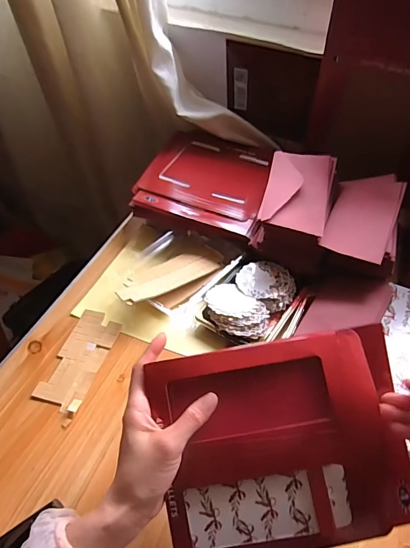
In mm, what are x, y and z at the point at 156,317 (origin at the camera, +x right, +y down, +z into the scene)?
(-69, 68, 564)

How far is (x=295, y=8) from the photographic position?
0.730m

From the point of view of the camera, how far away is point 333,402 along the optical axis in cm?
31.8

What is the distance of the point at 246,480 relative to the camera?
32.2 centimetres

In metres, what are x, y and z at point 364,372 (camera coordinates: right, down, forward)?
(0.144, 0.089, 0.322)

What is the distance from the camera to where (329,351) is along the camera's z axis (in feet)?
1.100

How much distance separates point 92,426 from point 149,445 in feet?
0.518

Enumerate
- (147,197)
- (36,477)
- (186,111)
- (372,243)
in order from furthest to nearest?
(186,111) → (147,197) → (372,243) → (36,477)

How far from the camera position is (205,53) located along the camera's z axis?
29.60 inches

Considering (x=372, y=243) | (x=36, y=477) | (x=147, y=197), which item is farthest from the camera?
(x=147, y=197)

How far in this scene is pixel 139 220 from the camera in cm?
71.5

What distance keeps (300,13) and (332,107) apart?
0.172m

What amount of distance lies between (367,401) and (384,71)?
548mm

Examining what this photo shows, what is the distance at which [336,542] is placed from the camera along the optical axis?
300mm

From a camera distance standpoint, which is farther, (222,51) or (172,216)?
(222,51)

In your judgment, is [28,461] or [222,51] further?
[222,51]

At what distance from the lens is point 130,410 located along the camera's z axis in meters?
0.344

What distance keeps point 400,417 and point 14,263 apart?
1.166m

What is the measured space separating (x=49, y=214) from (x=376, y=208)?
0.938 meters

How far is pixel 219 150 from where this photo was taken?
77.2 cm

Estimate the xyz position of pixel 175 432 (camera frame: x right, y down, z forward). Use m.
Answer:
(-0.026, 0.140, 0.320)

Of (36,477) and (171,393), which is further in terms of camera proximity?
(36,477)

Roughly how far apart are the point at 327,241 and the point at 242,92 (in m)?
0.379
